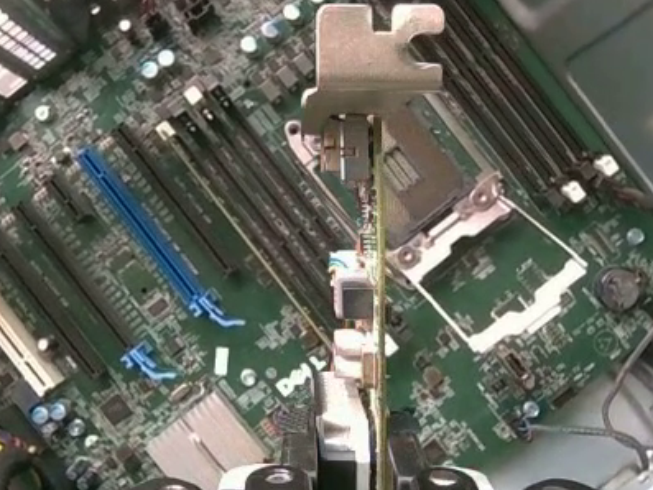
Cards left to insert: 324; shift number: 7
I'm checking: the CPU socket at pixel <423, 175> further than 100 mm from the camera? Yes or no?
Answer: Yes.
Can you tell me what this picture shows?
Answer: A gripper holds a circuit card with a metal bracket above a green board with many slots, including a blue one.
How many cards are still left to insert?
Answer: There are 324 cards left to insert.
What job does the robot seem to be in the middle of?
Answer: Installing or removing an expansion card
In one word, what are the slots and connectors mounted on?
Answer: Motherboard
